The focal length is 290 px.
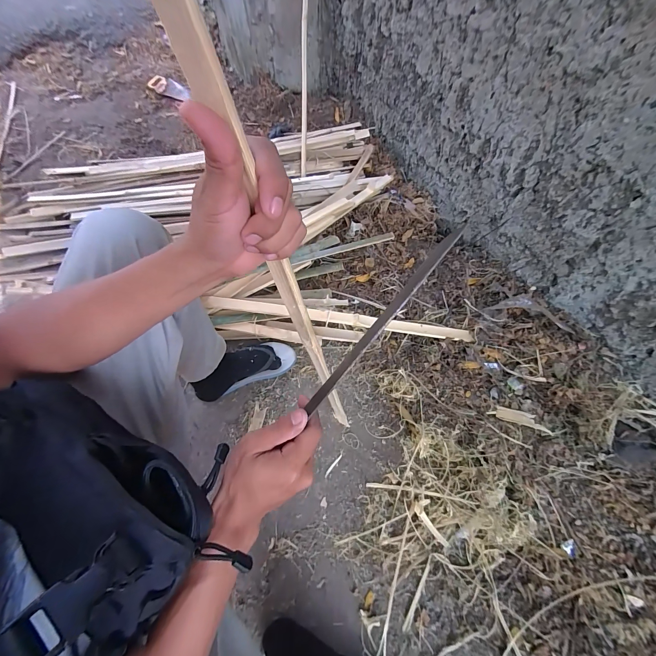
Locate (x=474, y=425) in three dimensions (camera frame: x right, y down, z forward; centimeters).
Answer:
(34.1, 22.6, 68.3)

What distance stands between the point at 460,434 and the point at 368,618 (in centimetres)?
40.4

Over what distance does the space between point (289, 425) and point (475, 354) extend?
629 mm

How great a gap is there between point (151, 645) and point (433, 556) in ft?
1.821

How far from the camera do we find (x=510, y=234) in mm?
807

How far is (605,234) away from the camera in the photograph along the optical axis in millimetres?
623

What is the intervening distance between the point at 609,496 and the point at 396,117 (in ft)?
3.917

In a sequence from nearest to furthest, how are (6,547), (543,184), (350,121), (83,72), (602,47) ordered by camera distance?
(6,547) < (602,47) < (543,184) < (350,121) < (83,72)

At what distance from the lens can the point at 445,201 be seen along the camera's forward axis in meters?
0.968

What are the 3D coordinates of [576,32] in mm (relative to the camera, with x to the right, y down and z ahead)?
(451, -536, 534)

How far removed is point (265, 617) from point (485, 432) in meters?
0.574

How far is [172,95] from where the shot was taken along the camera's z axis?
1.380m

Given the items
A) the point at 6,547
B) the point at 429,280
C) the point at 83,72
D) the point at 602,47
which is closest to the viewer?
the point at 6,547

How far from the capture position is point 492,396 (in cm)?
71.0

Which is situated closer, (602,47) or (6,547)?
(6,547)

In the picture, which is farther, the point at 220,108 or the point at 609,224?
the point at 609,224

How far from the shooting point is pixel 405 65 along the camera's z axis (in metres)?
0.893

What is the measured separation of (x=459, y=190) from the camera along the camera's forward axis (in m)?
0.910

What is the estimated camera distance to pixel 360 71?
42.19 inches

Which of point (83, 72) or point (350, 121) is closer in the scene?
point (350, 121)

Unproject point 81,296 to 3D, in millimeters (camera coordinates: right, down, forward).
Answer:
(-233, -30, 279)

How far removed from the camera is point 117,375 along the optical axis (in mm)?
357

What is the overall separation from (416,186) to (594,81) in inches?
20.56
